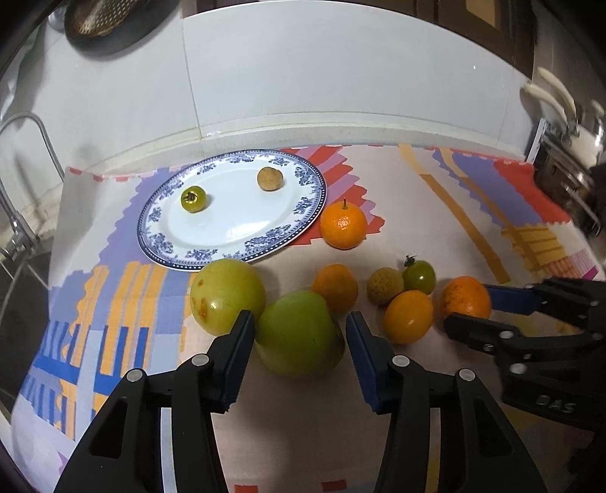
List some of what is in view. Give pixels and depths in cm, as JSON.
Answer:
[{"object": "multicoloured patterned cloth", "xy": [435, 212], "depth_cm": 23.1}, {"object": "dark stem", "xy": [410, 259], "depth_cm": 15.8}, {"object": "stemmed orange tangerine", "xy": [343, 226], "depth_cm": 17.9}, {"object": "large yellow-green round fruit", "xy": [226, 296], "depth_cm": 12.0}, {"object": "large green apple-like fruit", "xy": [299, 333], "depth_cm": 10.2}, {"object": "rough yellowish round fruit", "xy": [384, 285], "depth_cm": 14.9}]

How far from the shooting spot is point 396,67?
0.784 feet

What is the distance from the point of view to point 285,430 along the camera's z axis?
0.108 meters

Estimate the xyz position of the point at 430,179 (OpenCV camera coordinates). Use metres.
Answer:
(0.185, -0.110, 0.280)

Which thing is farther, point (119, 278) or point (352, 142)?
point (352, 142)

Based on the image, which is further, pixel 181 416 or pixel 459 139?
pixel 459 139

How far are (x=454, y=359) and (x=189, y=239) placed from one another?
9.84 inches

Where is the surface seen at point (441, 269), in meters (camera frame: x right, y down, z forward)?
(0.125, 0.010, 0.180)

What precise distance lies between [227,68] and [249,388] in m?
0.360

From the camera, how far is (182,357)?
0.450ft

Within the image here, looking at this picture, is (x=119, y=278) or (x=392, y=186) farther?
(x=392, y=186)

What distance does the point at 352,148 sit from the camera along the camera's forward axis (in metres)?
0.318

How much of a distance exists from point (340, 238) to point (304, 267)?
0.120ft

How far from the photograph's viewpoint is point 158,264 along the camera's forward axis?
0.632 feet

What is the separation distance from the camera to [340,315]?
156 mm

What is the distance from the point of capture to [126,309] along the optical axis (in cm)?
16.0

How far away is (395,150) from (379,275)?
0.863 ft

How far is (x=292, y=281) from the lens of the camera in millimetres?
178
